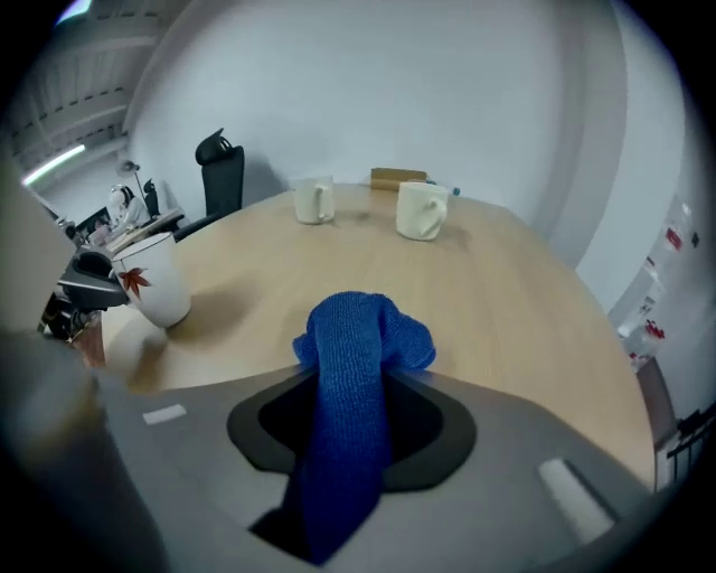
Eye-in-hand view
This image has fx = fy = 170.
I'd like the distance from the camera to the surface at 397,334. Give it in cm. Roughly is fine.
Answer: ~10 centimeters
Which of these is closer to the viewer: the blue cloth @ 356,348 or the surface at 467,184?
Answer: The blue cloth @ 356,348
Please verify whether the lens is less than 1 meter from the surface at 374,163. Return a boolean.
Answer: True
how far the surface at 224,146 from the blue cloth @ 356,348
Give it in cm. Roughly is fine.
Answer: ~113 centimeters
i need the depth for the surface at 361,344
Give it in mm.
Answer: ~87 millimeters
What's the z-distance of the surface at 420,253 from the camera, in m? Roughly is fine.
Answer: ~0.25 meters
